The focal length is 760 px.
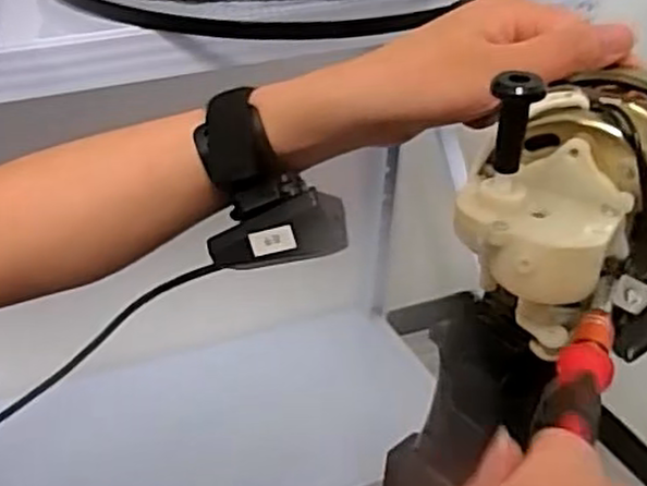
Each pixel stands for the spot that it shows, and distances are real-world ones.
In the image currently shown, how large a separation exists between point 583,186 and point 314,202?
126 millimetres

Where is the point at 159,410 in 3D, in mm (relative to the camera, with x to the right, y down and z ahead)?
(-301, 302, 1382)

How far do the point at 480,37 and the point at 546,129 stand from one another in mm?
59

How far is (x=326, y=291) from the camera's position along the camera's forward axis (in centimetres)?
157.6

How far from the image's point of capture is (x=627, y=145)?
306 millimetres

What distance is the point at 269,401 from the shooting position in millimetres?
1401

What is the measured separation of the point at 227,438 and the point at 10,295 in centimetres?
96.9

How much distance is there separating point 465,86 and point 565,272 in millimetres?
97

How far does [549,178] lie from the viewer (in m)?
0.317

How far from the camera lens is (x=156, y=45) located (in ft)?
2.355

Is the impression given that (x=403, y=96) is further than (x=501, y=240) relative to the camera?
Yes

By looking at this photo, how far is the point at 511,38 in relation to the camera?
348 millimetres

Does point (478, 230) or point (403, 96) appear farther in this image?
point (403, 96)

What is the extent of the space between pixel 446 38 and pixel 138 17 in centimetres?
43.5

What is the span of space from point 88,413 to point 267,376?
0.334 metres

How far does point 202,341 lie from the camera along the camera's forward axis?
1.538m

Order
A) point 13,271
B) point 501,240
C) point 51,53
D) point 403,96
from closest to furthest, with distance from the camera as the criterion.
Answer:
point 501,240 → point 403,96 → point 13,271 → point 51,53

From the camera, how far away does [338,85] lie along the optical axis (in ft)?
1.192

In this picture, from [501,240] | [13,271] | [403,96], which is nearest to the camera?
[501,240]

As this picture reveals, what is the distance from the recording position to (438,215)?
148.4cm

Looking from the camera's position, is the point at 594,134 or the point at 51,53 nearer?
the point at 594,134

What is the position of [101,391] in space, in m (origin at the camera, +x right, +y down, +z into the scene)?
(-0.415, 0.276, 1.403)

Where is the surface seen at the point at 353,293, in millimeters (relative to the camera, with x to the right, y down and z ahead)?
(55, 99, 1570)
